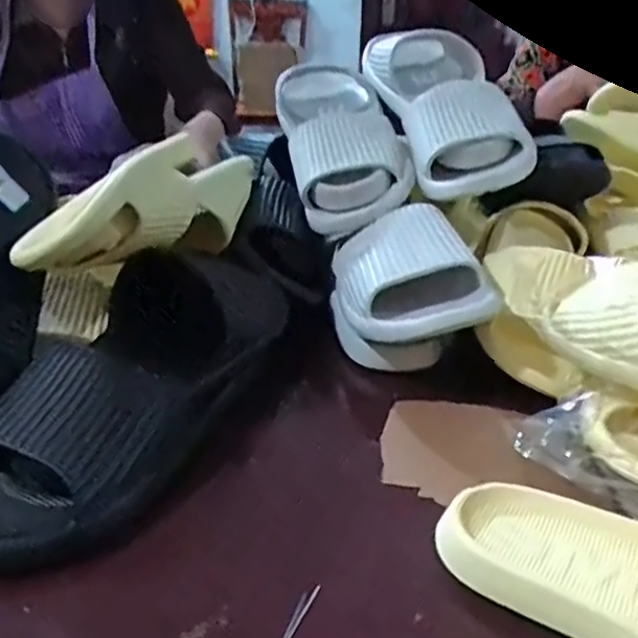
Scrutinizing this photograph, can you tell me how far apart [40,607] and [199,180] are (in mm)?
323

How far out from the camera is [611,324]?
41.6cm

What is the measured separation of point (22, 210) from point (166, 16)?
728 mm

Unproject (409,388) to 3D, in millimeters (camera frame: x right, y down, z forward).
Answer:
(76, 59, 562)

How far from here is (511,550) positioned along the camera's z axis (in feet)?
1.175

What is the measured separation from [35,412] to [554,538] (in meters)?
0.328

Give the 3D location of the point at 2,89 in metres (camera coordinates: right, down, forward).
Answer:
(-0.462, -0.335, 0.970)

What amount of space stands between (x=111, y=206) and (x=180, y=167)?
113 mm

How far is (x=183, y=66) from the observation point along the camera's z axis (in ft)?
3.833

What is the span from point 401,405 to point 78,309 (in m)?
0.254

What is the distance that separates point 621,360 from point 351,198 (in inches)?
10.77

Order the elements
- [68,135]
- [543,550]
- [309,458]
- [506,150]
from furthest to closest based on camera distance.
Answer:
[68,135] > [506,150] > [309,458] > [543,550]

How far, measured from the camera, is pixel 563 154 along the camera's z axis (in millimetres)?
670

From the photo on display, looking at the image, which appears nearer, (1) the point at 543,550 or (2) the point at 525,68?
(1) the point at 543,550

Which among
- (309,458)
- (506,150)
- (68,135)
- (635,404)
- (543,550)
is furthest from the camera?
(68,135)

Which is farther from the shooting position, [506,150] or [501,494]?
[506,150]

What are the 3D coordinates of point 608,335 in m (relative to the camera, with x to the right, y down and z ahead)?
(0.181, 0.010, 0.417)

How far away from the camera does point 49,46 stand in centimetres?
99.8

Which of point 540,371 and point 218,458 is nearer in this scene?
point 218,458

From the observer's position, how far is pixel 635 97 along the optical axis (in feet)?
2.525

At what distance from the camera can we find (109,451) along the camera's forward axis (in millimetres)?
456

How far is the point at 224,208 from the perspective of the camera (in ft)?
1.852

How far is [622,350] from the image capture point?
1.336 feet
